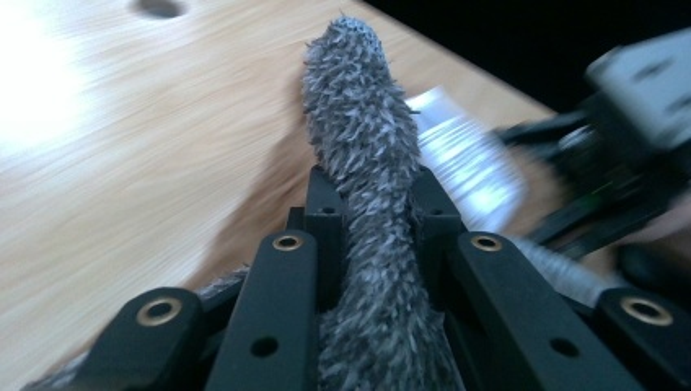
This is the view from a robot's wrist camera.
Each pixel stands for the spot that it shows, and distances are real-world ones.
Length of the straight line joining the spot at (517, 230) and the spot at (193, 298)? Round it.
around 30 cm

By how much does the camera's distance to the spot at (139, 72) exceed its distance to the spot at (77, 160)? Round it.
around 7 cm

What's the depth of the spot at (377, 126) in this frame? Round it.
around 10 cm

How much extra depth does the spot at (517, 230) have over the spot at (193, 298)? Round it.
around 25 cm

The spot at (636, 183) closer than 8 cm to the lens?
no

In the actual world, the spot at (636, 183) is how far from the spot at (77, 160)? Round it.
around 34 cm

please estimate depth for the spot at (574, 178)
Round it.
around 21 cm

